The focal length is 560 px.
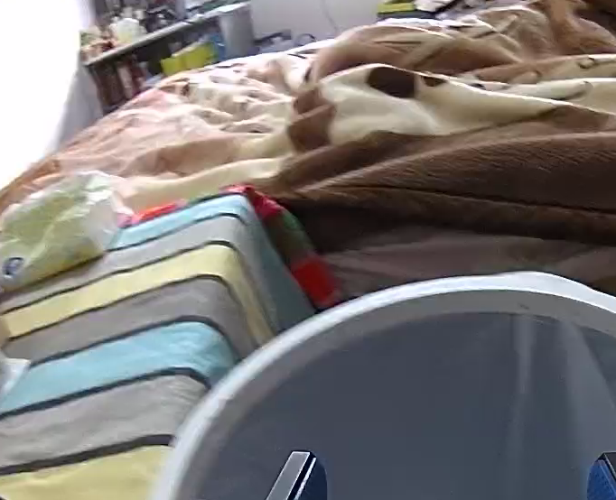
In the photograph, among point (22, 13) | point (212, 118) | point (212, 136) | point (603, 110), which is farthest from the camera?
point (22, 13)

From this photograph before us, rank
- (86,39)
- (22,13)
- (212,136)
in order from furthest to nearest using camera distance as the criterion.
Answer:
1. (86,39)
2. (22,13)
3. (212,136)

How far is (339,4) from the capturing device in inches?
100.87

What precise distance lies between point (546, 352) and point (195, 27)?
250.6 centimetres

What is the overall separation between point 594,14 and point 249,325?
0.93 meters

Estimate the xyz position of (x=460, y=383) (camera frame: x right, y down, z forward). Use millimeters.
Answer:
(78, 69, 276)

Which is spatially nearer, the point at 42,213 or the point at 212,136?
the point at 42,213

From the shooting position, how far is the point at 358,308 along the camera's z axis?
28.1 cm

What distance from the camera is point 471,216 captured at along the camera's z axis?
0.50 metres

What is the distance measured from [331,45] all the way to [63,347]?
76.9cm

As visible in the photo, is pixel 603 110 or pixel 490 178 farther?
pixel 603 110

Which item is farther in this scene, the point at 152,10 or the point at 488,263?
the point at 152,10

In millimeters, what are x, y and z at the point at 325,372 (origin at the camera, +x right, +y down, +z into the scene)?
(8, 61, 275)

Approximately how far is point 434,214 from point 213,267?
0.23 metres

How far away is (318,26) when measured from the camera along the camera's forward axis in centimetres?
262.8

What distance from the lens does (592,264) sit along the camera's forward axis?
0.49 m

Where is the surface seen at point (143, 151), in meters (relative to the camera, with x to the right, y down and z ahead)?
(-0.318, -0.190, 1.020)

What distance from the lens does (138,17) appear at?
2452 mm

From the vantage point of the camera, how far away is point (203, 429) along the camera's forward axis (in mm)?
236

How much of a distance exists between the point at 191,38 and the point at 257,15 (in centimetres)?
38.8

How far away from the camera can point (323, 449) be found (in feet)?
0.90

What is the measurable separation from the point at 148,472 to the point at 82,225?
0.30 m

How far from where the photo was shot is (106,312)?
15.31 inches
